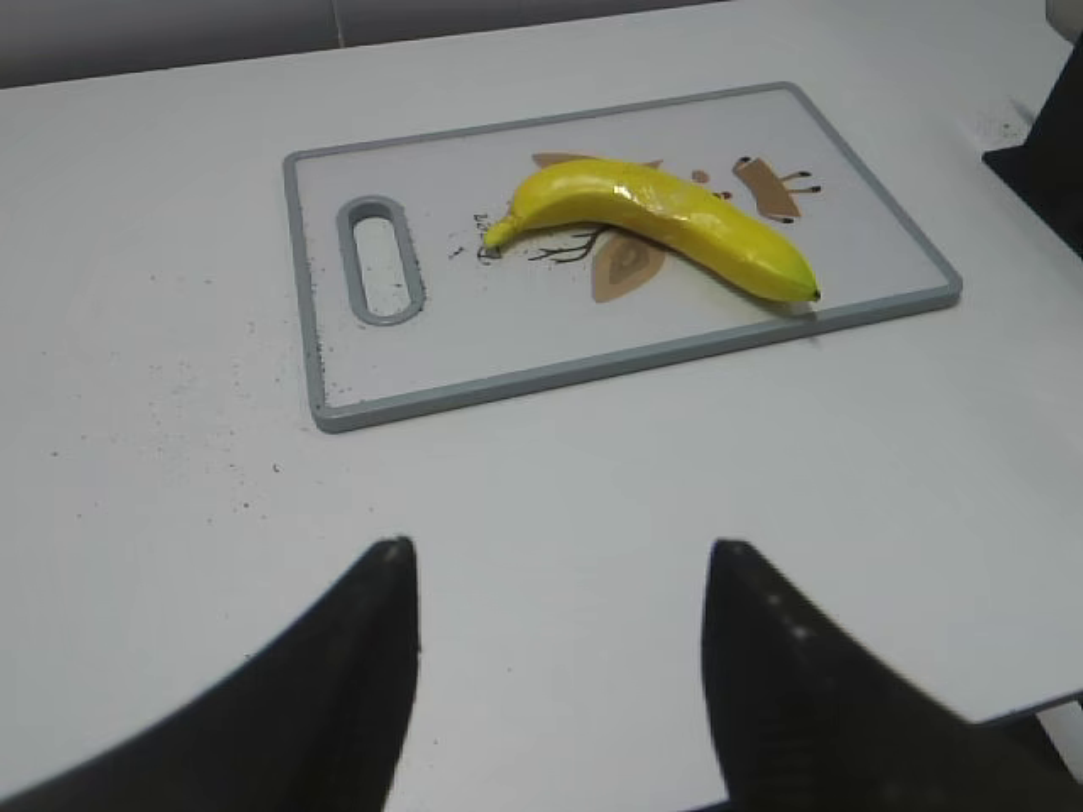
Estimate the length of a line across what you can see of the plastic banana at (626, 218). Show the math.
Physical size ≈ 16.0 cm
Endpoints: (513, 198), (795, 248)
Apparent size = sqrt((795 - 513)^2 + (248 - 198)^2) = 286 px
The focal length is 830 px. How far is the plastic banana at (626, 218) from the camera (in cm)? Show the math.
Distance = focal length * physical size / apparent size = 830 * 16.0 / 286 = 46.4 cm
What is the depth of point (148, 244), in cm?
51.1
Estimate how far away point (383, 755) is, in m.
0.101
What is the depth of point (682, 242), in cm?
46.6
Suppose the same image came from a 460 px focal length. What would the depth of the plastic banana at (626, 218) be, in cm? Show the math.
Distance = focal length * physical size / apparent size = 460 * 16.0 / 286 = 25.7 cm
